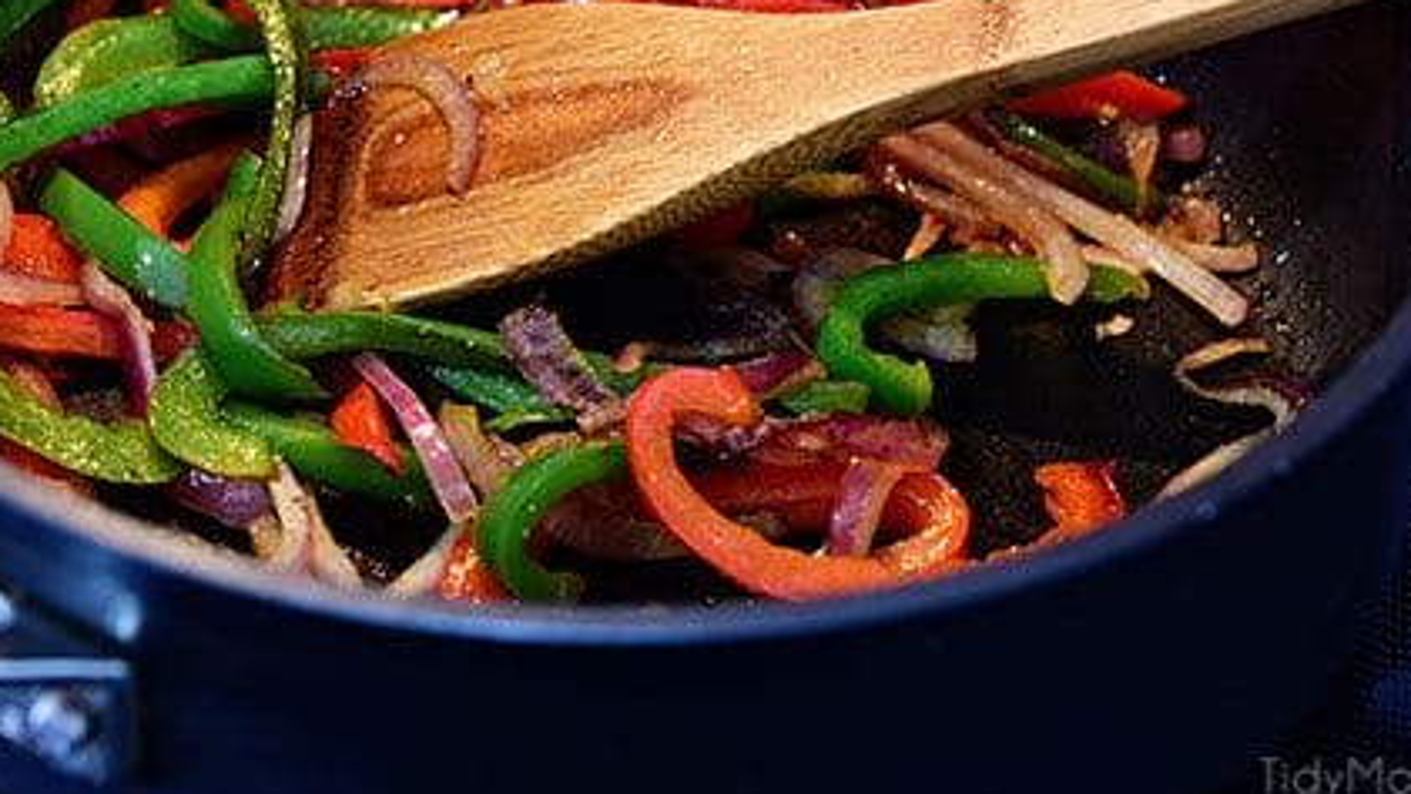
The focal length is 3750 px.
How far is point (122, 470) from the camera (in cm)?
54.5
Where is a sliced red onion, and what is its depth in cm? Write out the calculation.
Location: (1100, 226)
Opposite edges: (916, 128), (1248, 313)
Span in pixels = √((1248 - 916)² + (313 - 128)²) = 380 px
Real span ≈ 6.0 cm
Distance = focal length × real span / span in pixels = 3750 × 6.0 / 380 = 59.2 cm
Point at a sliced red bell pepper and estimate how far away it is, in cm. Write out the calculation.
Location: (739, 537)
Opposite edges: (625, 430), (916, 574)
Span in pixels = √((916 - 625)² + (574 - 430)²) = 325 px
Real span ≈ 4.6 cm
Distance = focal length × real span / span in pixels = 3750 × 4.6 / 325 = 53.1 cm
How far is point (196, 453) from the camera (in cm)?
54.2
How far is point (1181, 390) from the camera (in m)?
0.577
